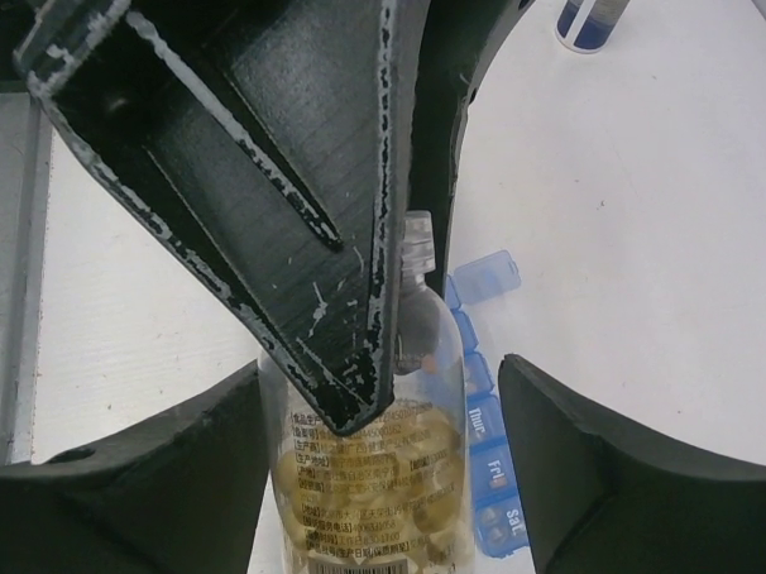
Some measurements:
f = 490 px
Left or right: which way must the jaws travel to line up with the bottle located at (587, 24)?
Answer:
Easy: right.
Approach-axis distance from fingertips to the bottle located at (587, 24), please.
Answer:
Still 403 millimeters.
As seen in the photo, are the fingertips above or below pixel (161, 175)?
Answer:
In the photo, the fingertips are below pixel (161, 175).
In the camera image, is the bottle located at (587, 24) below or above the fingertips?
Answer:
In the camera image, the bottle located at (587, 24) is above the fingertips.
